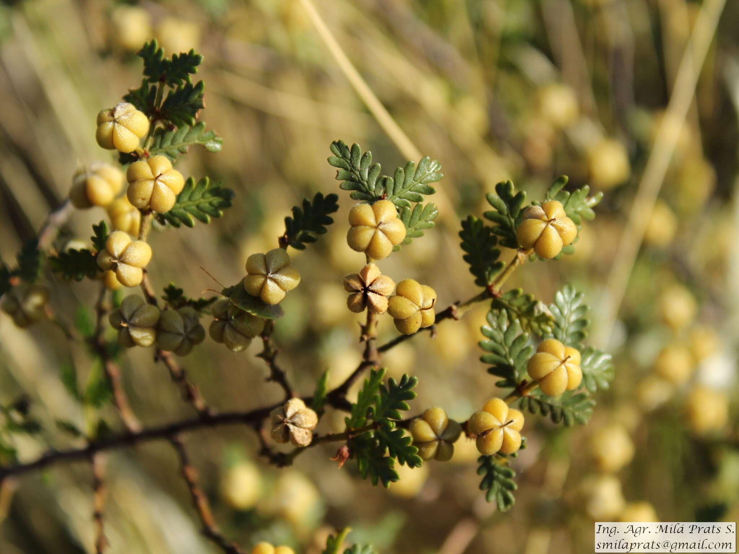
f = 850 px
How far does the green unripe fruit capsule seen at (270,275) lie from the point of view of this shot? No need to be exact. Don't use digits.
Nine centimetres
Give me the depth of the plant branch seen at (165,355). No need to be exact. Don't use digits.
Ten centimetres
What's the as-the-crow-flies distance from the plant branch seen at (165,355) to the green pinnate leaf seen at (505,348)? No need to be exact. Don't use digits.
Four centimetres
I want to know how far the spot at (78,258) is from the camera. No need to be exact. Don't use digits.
Ten centimetres
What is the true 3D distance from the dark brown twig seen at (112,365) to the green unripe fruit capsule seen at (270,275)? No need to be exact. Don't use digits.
Four centimetres
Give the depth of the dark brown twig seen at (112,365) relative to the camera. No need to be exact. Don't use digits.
Twelve centimetres
